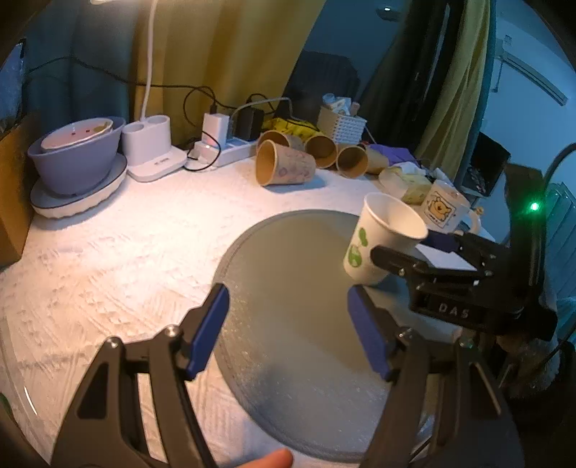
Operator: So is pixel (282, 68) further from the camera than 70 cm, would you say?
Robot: No.
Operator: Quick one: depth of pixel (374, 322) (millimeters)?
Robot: 91 mm.
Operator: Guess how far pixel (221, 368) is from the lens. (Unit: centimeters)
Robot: 13.6 cm.
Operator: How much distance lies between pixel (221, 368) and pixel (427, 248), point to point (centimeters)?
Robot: 36.6 cm.
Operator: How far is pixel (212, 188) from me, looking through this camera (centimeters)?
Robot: 31.3 cm.
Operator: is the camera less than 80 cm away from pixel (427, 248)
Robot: Yes.
